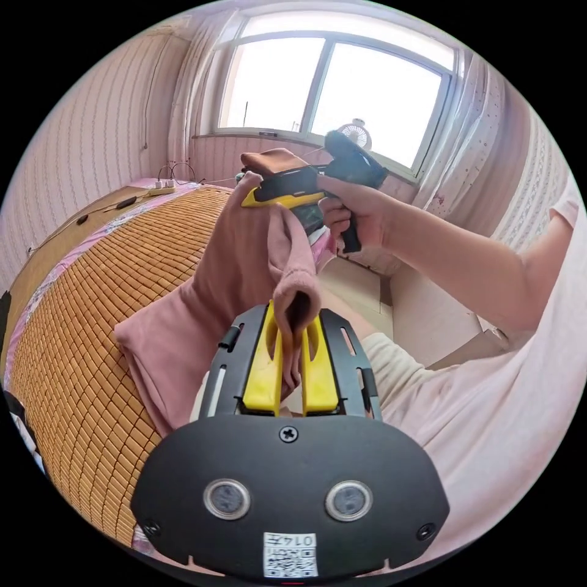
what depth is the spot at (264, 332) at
Somewhere near 9.1 centimeters.
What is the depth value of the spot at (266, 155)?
I'd say 46.0 centimeters.
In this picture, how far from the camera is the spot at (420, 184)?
95.8 centimeters.
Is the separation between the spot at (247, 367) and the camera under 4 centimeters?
no
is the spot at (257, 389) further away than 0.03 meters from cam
yes
